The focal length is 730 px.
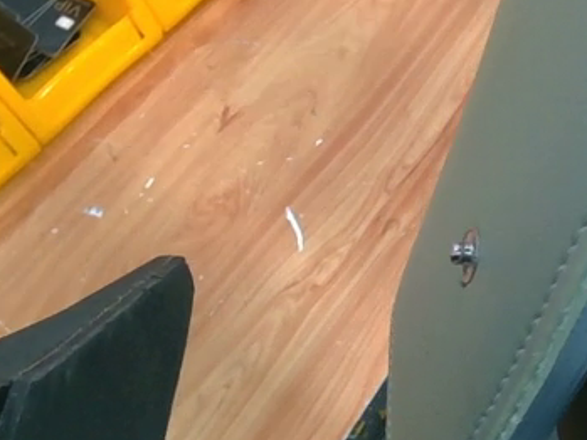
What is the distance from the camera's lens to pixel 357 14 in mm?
589

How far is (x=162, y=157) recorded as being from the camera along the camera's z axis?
52.6 cm

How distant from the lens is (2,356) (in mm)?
102

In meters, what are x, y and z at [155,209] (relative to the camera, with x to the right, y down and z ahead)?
(-0.094, -0.008, 0.511)

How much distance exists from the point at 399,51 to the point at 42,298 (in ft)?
1.063

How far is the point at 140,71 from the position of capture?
550 mm

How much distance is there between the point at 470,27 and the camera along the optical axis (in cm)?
59.5

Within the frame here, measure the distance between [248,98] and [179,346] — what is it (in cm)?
40.8

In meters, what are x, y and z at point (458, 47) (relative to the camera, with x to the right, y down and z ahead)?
(0.136, -0.142, 0.586)

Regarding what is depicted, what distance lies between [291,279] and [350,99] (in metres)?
0.152

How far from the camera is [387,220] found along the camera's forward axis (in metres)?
0.523

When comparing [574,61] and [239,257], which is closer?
[574,61]

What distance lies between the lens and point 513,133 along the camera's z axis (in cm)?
11.2

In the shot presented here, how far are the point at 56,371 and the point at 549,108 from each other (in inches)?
2.98

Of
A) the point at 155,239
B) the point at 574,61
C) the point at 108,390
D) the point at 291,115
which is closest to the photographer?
the point at 574,61

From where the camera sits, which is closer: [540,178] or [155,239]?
[540,178]

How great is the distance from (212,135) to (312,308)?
0.483ft

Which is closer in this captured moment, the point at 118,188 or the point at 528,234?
the point at 528,234

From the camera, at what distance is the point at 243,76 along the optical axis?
1.827ft

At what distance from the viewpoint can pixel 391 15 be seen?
1.940 feet

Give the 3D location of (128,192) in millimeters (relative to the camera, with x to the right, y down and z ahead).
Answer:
(-113, -20, 514)

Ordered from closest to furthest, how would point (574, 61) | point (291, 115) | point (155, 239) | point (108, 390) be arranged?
point (574, 61), point (108, 390), point (155, 239), point (291, 115)

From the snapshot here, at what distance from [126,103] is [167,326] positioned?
414 millimetres
